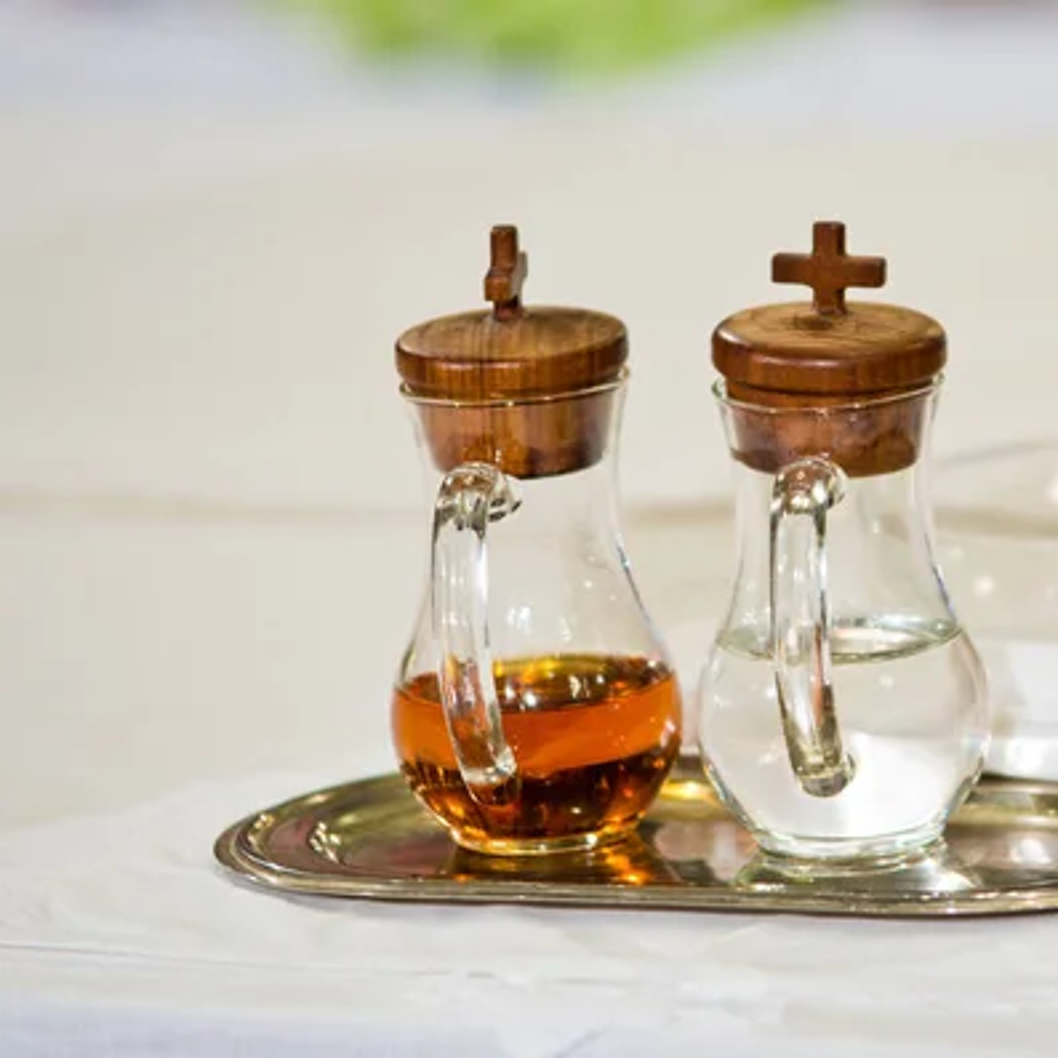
What's the minimum gripper opening that fits around the wooden stopper lid at (830, 369), in centimeters? Round it.

5

What's the real length of the glass cruet with clear liquid at (838, 576), longest dimension, in centimeters? Round it.

14

In three-dimensional space, how far apart are the glass cruet with clear liquid at (838, 576) and the silver oval tray at (736, 872), in centimeters? Round it.

7

